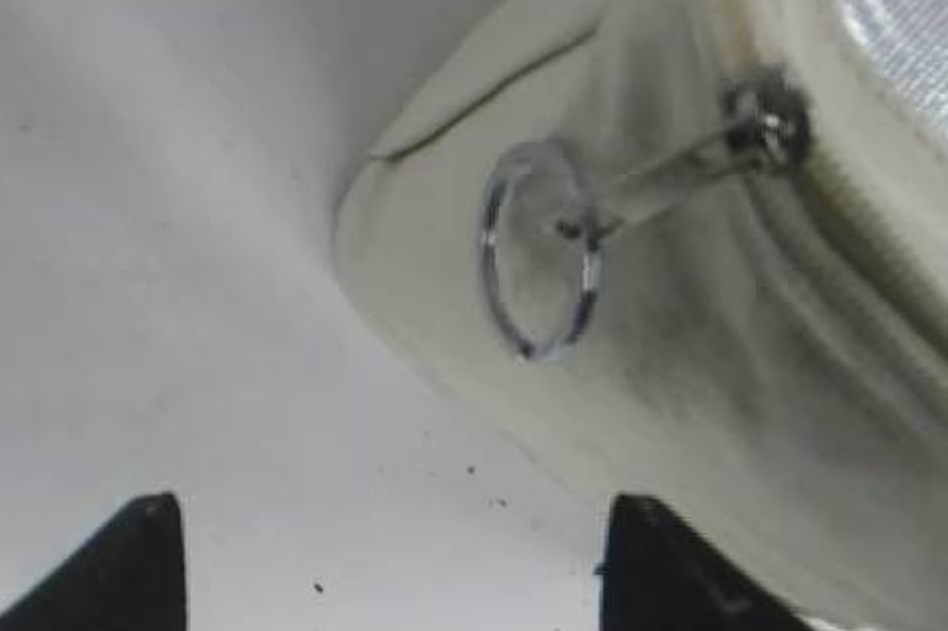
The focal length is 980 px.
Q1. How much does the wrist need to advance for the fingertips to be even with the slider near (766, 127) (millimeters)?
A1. Roughly 6 millimeters

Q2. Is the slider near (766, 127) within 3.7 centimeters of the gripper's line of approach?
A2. No

